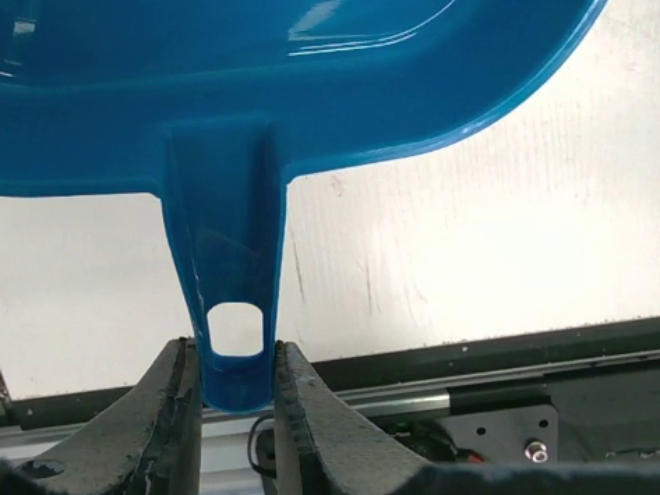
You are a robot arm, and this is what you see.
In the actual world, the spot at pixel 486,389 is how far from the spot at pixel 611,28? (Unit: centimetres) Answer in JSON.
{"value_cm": 22.5}
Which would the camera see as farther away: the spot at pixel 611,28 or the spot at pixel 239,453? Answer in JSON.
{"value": "spot at pixel 239,453"}
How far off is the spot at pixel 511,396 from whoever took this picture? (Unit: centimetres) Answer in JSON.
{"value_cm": 41.3}
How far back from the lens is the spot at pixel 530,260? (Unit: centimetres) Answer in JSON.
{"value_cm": 38.2}
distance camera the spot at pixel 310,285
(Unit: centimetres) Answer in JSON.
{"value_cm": 37.7}
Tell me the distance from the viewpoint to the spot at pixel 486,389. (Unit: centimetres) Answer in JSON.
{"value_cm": 41.3}
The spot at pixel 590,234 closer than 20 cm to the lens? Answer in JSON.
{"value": false}
